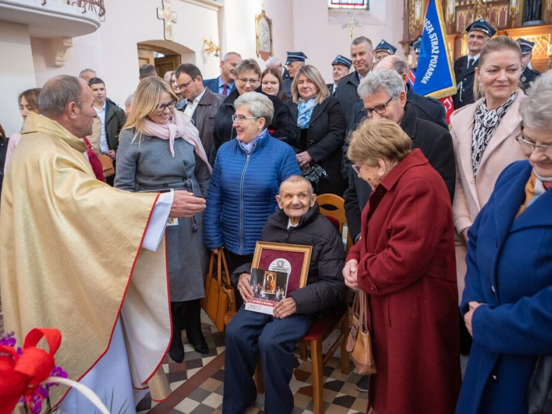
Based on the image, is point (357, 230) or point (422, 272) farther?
point (357, 230)

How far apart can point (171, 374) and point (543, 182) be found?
263 centimetres

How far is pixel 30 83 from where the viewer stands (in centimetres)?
595

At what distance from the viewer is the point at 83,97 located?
2310 mm

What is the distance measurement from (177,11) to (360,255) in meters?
8.87

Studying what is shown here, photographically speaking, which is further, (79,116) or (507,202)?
(79,116)

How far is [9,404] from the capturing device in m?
0.86

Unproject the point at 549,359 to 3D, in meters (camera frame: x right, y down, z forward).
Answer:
(0.80, 0.45, 1.33)

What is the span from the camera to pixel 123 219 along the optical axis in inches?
82.3

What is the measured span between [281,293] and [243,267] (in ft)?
1.19

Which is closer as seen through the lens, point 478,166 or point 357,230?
point 478,166

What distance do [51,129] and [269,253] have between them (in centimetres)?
133

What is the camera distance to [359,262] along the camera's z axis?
7.44 ft

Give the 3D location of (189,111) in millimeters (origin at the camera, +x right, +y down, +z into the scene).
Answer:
(-795, -879, 4186)

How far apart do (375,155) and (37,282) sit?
164cm

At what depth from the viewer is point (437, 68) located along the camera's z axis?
11.7 ft

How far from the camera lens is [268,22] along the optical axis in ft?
42.6

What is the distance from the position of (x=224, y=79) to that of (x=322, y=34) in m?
10.8

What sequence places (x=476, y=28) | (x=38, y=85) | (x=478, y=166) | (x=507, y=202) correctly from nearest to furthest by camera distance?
(x=507, y=202)
(x=478, y=166)
(x=476, y=28)
(x=38, y=85)

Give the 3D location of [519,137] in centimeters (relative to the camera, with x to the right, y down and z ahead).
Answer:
(77, -22, 144)

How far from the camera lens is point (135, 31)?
856cm

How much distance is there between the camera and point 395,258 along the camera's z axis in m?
1.93

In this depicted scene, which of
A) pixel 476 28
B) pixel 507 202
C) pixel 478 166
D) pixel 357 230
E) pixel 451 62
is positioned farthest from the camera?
pixel 476 28
